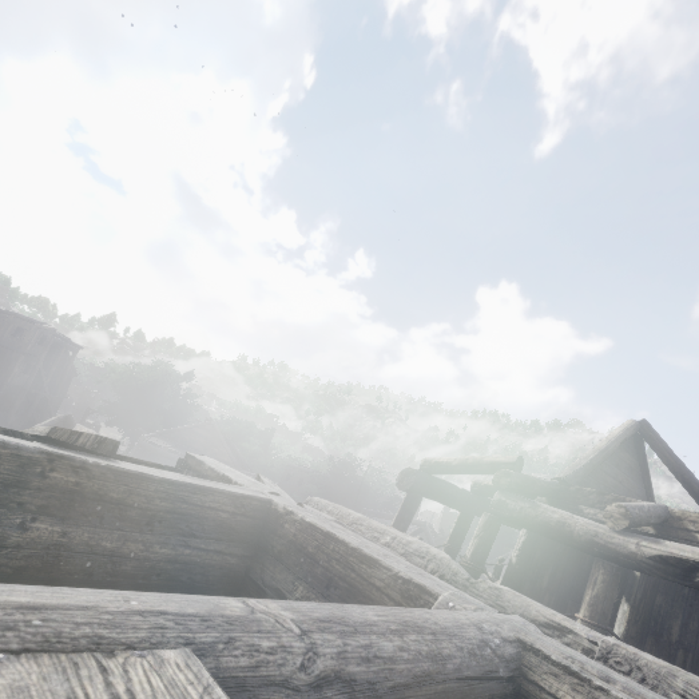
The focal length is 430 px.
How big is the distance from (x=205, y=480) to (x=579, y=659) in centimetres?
306

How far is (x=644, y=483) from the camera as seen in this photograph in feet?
45.9

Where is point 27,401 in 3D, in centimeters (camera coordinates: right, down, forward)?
(-3185, 550, 4485)

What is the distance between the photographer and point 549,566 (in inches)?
355

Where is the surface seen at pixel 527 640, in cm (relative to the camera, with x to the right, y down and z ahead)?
(88, 144, 200)

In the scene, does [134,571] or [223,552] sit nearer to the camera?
[134,571]

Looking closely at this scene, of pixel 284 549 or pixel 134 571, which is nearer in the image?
pixel 134 571

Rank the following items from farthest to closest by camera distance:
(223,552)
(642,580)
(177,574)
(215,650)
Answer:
1. (642,580)
2. (223,552)
3. (177,574)
4. (215,650)

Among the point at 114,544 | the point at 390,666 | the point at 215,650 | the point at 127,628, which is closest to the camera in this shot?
the point at 127,628

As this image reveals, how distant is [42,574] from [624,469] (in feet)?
49.2

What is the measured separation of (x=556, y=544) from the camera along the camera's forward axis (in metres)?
9.14

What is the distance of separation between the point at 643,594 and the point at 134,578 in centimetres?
881

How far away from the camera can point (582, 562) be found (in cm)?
861

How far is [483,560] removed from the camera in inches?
316

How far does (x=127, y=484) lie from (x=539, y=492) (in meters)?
8.64

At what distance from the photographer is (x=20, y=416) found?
41.1m

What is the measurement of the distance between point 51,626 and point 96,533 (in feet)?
8.48

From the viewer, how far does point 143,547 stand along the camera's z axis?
319 cm

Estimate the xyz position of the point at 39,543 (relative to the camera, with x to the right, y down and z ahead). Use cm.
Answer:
(-193, 124, 279)

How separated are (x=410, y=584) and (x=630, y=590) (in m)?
7.83

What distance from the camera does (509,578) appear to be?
936 centimetres

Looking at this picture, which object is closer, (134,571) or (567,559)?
(134,571)

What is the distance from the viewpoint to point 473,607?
2291 mm
